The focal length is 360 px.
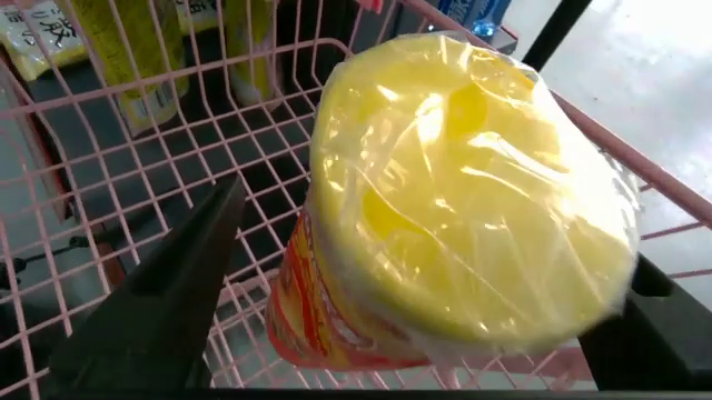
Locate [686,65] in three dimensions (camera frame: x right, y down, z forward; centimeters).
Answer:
(167.3, -67.6, 180.8)

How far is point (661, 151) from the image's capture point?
1.500m

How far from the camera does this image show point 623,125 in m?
1.559

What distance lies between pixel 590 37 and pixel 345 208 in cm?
231.0

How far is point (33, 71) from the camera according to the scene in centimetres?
39.0

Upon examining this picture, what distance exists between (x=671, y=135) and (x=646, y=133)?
113 mm

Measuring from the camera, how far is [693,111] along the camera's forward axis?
1.642 m

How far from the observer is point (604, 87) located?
65.81 inches

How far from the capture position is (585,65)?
173.2 cm

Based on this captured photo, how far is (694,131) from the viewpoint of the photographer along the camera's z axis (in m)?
1.578

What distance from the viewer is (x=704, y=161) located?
149.5 centimetres

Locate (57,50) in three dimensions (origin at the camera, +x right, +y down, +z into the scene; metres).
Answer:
(-0.322, -0.163, 0.396)

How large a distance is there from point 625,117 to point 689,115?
32.1 centimetres

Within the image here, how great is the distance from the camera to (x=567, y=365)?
0.270 meters

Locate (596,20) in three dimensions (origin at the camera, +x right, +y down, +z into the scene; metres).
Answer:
(1.312, -0.965, 1.938)
